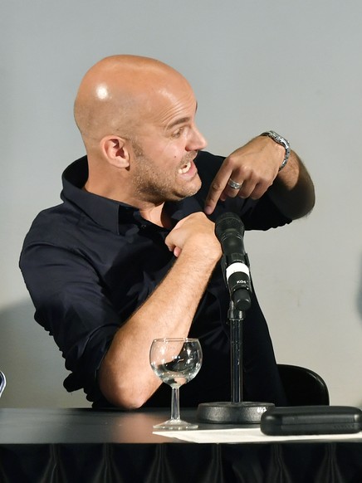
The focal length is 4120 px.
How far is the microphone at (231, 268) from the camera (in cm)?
661.2
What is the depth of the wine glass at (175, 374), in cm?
666.4
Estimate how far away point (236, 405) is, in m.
6.674
